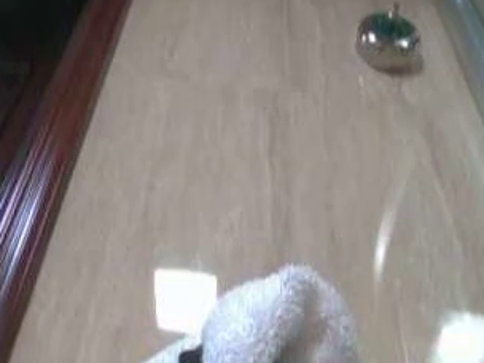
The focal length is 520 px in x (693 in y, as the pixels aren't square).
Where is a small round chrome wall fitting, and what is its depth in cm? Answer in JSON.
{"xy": [387, 39], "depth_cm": 72.4}
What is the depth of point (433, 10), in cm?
81.7
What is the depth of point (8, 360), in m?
0.419
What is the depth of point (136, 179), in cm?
56.8
